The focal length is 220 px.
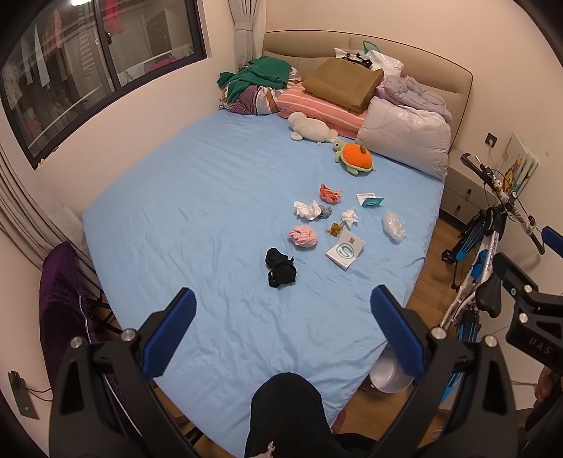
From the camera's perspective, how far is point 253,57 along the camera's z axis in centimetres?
143.9

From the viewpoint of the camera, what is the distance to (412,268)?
67.2 cm

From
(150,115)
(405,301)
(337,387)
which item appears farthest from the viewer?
(150,115)

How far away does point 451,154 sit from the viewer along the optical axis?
1119 mm

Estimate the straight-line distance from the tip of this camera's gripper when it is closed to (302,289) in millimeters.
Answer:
561

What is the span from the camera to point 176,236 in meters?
0.82

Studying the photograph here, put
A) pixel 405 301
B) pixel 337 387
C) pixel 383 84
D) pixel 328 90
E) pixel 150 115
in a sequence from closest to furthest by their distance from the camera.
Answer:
pixel 337 387 → pixel 405 301 → pixel 383 84 → pixel 328 90 → pixel 150 115

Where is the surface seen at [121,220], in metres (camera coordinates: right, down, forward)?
(-0.853, -0.045, 0.909)

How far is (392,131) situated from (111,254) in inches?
58.72

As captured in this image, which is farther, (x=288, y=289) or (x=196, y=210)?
(x=196, y=210)

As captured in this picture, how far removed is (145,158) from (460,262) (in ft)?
7.79

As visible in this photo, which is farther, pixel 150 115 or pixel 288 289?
pixel 150 115

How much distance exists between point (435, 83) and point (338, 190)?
105.4 centimetres

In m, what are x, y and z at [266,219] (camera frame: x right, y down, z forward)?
(-0.062, -0.036, 0.840)

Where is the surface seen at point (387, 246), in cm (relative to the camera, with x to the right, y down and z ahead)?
(38.9, 6.5, 73.4)

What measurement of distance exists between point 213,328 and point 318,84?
4.371 feet

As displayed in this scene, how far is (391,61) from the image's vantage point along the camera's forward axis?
2.906ft

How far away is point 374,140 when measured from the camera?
0.98 metres

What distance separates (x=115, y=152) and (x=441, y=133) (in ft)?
6.36

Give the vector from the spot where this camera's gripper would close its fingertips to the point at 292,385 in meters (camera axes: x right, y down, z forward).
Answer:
(0.022, 0.329, 0.274)

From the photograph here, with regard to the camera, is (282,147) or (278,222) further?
(282,147)

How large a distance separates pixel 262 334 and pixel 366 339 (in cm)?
31.4

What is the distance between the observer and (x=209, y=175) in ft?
3.40

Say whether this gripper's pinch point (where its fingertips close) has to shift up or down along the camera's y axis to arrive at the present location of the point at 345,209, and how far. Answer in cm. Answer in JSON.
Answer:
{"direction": "up", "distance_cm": 11.2}

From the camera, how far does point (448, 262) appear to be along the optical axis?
916mm

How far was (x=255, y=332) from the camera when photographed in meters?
0.59

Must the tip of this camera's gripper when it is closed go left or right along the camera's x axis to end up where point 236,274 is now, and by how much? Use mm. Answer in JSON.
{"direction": "left", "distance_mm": 157}
